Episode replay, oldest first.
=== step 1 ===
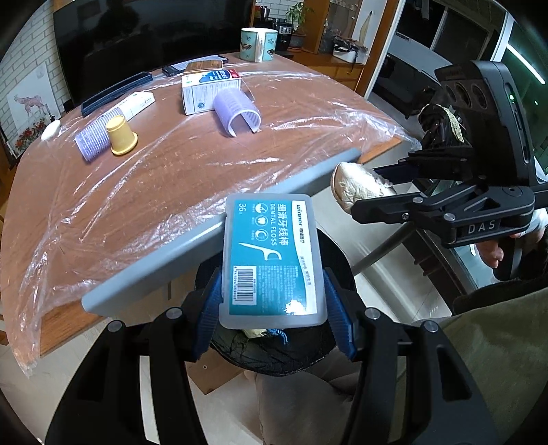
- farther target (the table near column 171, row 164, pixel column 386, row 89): Pixel column 386, row 89.
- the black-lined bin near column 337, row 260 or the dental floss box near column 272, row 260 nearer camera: The dental floss box.
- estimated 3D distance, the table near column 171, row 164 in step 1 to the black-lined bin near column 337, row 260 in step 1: 0.268 metres.
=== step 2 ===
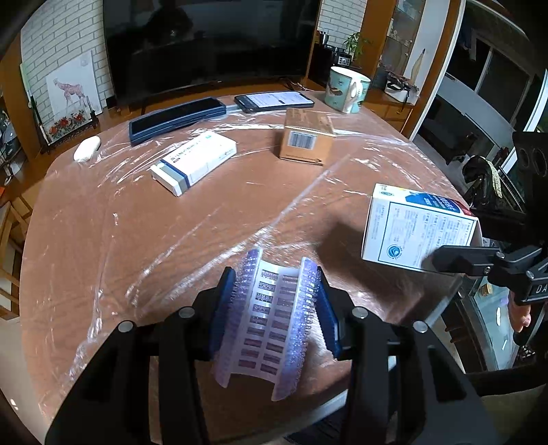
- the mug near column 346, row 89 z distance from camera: 0.325 metres.
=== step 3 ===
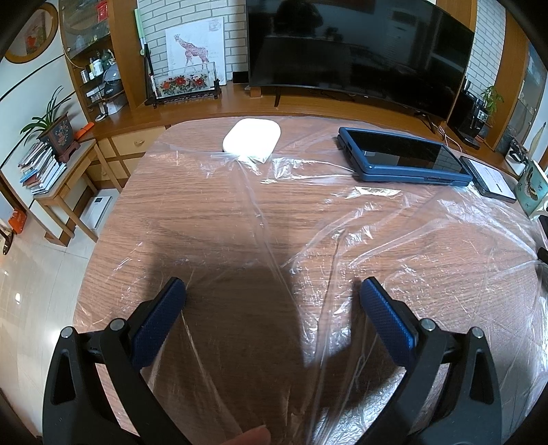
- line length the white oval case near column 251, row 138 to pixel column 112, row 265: 0.152 metres.
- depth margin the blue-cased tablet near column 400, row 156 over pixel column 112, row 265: 0.044 metres.
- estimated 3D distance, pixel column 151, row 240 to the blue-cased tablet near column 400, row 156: 0.219 metres.
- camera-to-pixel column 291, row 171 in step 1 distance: 0.206 metres.
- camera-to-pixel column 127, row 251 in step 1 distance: 0.142 metres.
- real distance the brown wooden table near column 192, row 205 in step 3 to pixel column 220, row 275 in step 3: 0.060 metres.
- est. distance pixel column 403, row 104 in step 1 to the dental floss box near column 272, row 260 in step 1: 3.185 metres.
